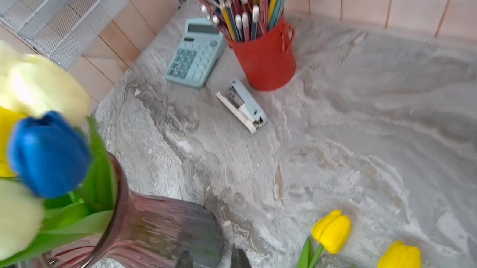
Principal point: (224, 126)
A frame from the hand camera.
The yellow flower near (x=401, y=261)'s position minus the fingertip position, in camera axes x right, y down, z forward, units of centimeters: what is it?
(18.4, 7.6, 14.6)

